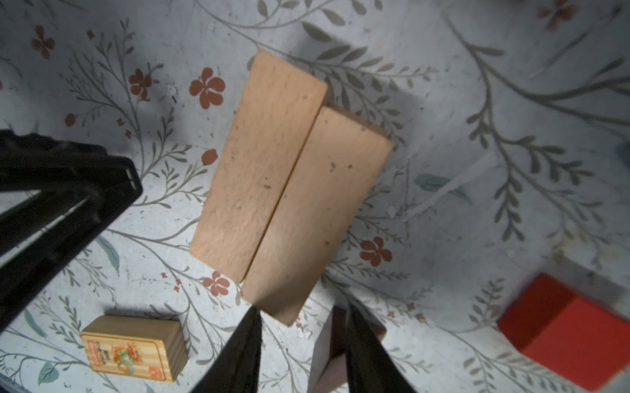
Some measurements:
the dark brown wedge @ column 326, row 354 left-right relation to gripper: right
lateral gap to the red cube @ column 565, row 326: right 0.10 meters
